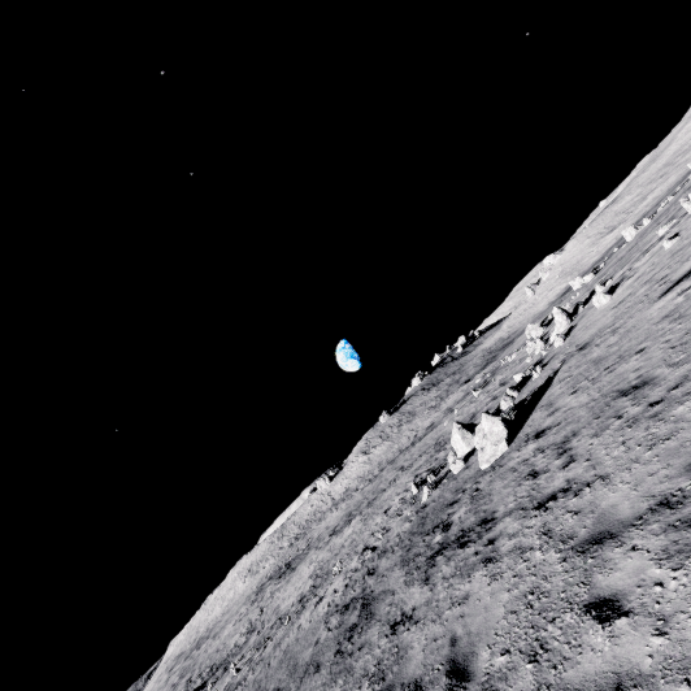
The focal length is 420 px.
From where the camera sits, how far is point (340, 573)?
1970 cm

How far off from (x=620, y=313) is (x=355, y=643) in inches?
516

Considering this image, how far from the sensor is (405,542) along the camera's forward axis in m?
13.8

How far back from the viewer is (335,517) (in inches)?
2215

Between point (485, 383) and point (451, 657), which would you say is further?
point (485, 383)

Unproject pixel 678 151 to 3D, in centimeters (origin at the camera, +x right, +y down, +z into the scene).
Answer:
(5409, -3112, 6638)

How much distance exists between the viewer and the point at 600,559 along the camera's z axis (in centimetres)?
447

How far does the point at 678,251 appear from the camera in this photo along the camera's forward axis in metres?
13.4

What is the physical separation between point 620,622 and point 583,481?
3.16m

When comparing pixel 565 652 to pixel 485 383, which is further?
pixel 485 383

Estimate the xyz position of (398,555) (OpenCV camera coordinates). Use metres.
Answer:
(1.78, 6.95, 13.21)

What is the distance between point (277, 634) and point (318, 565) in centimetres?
1056

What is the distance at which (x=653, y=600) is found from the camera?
134 inches

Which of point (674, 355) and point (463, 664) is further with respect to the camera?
point (674, 355)

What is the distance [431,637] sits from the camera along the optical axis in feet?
21.2

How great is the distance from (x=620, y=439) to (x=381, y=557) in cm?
1121

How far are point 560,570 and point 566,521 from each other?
3.44 feet

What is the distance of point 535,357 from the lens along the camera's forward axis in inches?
975

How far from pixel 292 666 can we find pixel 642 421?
12526mm

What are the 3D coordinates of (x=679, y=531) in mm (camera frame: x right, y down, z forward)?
(3286, 1832, 3789)

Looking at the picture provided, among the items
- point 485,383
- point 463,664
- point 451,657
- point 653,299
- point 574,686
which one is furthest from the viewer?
point 485,383

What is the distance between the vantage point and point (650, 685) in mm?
2825

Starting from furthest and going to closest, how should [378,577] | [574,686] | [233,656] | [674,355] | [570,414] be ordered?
[233,656] > [378,577] > [570,414] > [674,355] > [574,686]
